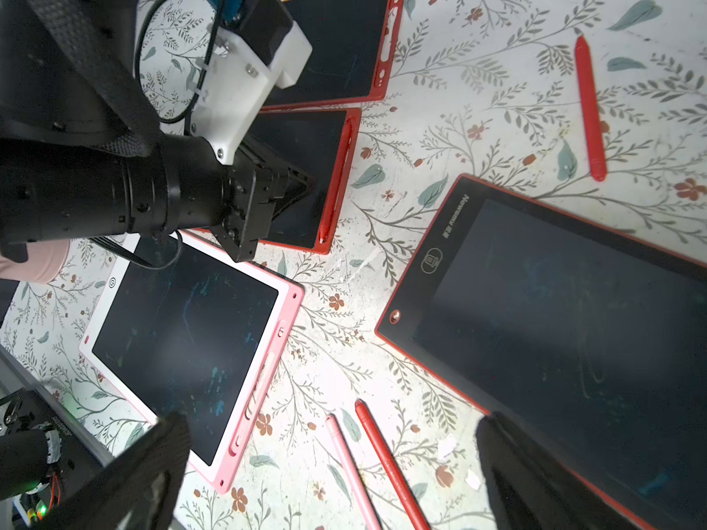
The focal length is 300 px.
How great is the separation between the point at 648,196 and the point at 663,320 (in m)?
0.08

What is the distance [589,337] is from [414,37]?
28.6 cm

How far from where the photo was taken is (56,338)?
1.296ft

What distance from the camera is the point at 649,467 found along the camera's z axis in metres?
0.18

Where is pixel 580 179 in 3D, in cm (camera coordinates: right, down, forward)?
(16.3, -5.8, 22.3)

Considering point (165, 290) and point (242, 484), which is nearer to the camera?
point (242, 484)

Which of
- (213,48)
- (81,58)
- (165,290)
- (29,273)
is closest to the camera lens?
(81,58)

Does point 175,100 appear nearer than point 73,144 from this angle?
No

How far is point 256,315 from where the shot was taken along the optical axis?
28.7 centimetres

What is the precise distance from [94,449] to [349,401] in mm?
320

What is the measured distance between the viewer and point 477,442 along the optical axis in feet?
0.33

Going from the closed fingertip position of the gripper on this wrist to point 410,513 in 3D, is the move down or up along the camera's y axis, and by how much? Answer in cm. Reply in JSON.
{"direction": "down", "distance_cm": 11.3}

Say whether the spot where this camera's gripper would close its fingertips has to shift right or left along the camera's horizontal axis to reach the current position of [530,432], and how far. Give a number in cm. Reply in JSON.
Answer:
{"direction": "right", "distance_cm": 11.9}

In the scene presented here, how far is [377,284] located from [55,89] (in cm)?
21.6

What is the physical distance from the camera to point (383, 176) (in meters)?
0.28

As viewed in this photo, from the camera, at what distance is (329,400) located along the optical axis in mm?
252

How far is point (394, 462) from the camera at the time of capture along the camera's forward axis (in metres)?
0.23

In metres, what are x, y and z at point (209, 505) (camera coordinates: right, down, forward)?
(-0.133, 0.206, 0.269)

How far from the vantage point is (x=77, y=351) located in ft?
1.23

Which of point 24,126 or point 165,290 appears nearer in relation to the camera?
point 24,126

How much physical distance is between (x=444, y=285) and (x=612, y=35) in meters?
0.22

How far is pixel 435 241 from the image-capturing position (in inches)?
9.68

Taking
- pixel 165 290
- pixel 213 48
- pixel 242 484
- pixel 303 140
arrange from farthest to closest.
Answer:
pixel 165 290, pixel 303 140, pixel 242 484, pixel 213 48

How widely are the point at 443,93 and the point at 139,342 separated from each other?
0.41 metres

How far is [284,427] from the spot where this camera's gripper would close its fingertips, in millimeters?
193

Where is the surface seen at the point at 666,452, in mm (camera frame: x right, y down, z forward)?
(175, 99, 179)

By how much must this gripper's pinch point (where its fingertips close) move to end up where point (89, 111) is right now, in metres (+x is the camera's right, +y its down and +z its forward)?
(-0.097, -0.104, 0.012)
